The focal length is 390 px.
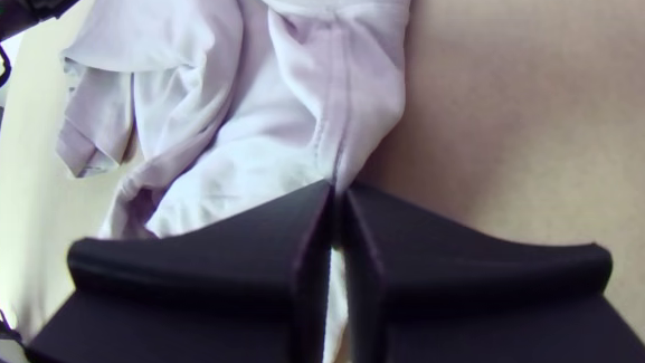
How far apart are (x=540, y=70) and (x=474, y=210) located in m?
0.064

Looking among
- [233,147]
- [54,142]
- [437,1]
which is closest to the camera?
[437,1]

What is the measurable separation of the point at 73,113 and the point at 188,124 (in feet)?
0.517

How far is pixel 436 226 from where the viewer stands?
0.066 meters

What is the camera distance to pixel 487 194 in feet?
0.477

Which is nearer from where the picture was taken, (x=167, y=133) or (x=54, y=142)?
(x=167, y=133)

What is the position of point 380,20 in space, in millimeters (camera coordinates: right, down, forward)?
(26, -72, 161)

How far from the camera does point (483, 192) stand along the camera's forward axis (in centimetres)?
14.7

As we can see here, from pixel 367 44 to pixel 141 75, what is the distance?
0.627 feet

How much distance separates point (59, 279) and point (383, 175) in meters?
0.371

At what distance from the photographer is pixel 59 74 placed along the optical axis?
0.417m

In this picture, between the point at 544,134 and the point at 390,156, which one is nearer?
the point at 544,134

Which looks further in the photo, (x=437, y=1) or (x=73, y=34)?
(x=73, y=34)

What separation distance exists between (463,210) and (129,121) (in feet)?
0.824

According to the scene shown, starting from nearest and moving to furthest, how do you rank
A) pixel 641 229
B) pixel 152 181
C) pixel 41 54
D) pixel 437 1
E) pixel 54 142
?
pixel 641 229 < pixel 437 1 < pixel 152 181 < pixel 54 142 < pixel 41 54

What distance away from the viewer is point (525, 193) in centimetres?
13.7

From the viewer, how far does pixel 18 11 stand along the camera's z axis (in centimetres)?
26.5

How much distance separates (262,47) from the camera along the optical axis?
0.698 feet

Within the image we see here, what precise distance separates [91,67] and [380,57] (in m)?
0.273

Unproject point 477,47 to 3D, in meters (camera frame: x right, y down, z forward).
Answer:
(0.069, -0.057, 0.152)

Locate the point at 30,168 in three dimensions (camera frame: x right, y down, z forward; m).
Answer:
(-0.412, 0.010, 0.433)

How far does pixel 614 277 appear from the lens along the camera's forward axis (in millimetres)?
114

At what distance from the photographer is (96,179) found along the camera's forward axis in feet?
1.004
